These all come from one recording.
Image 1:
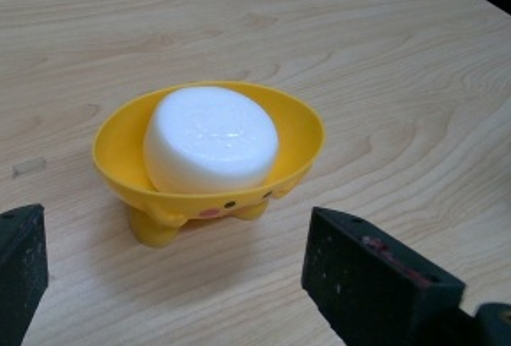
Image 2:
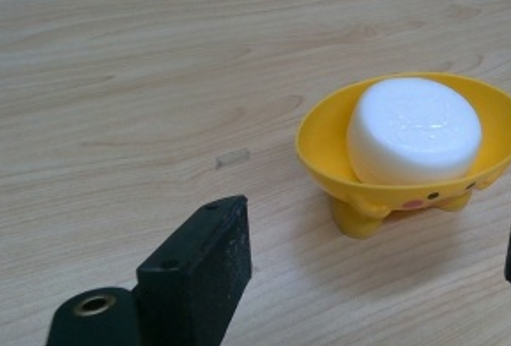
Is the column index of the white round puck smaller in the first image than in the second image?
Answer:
yes
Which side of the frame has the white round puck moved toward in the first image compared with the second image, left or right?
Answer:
left
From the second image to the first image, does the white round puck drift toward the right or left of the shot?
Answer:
left
